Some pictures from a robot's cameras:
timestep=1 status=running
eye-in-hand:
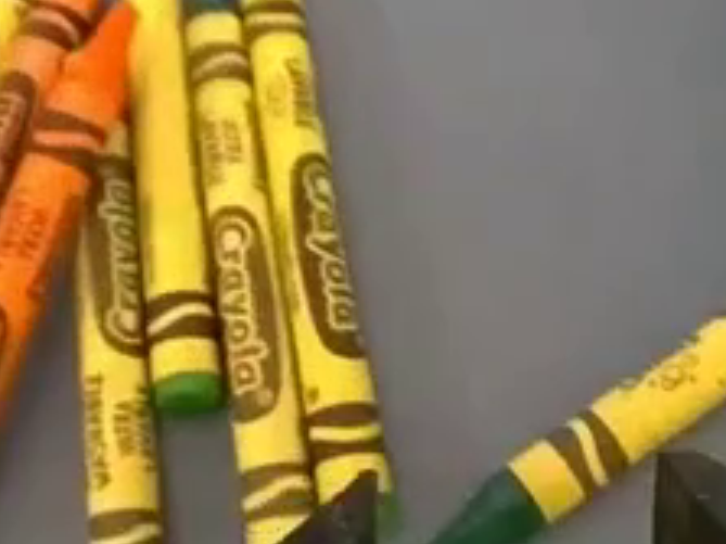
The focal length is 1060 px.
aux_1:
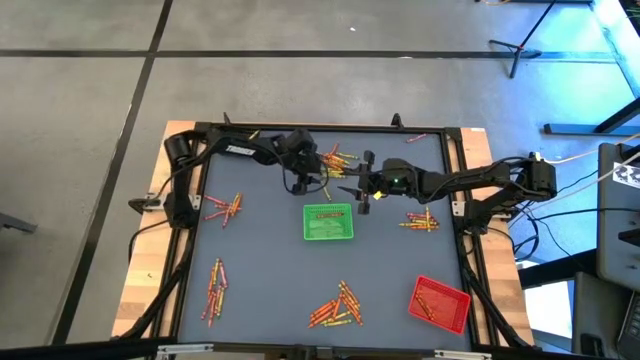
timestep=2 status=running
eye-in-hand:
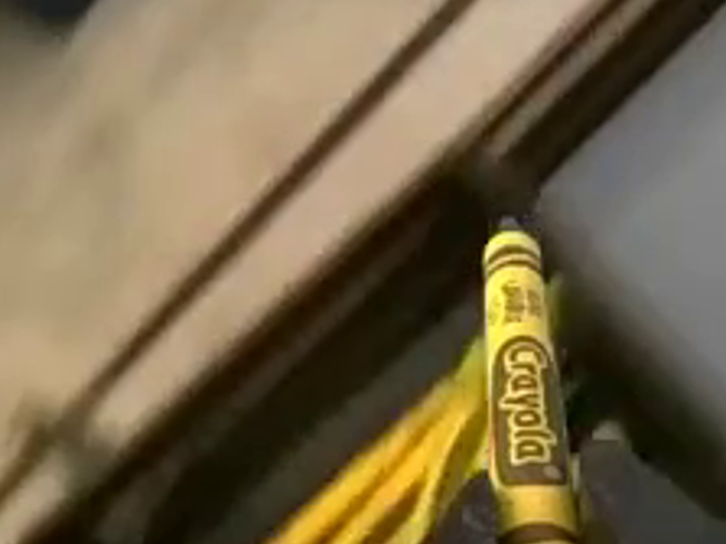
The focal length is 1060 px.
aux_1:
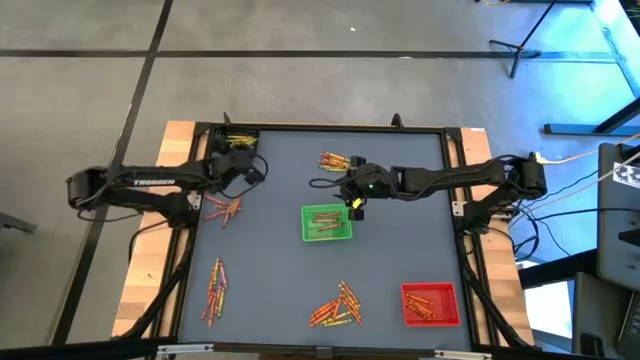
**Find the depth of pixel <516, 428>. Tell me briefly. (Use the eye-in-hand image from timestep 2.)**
Around 105 mm.

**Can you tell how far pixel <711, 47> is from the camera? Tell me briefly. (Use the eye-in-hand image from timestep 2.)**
271 mm.

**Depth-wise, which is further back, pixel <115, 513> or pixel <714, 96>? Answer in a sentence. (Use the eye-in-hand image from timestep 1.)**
It would be pixel <714, 96>.

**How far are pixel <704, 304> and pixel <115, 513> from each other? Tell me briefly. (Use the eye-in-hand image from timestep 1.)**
Estimated: 77 mm.

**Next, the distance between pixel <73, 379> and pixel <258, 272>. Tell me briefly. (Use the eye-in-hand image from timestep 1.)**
Looks like 28 mm.

